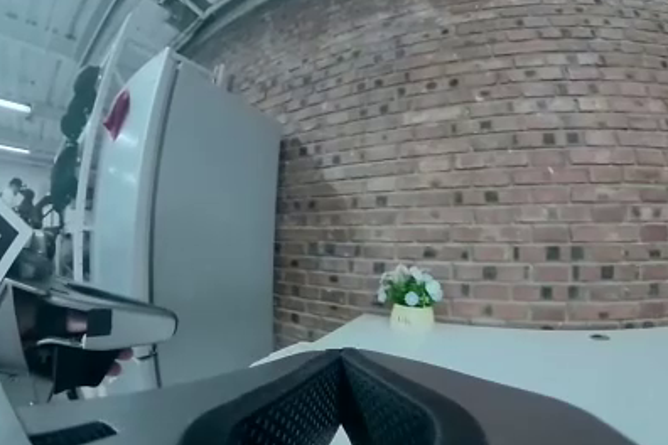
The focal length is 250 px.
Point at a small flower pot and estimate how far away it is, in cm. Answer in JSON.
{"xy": [404, 317], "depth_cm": 66.1}
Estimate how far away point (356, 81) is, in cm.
91.5
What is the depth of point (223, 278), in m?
0.734
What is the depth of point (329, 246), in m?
0.925
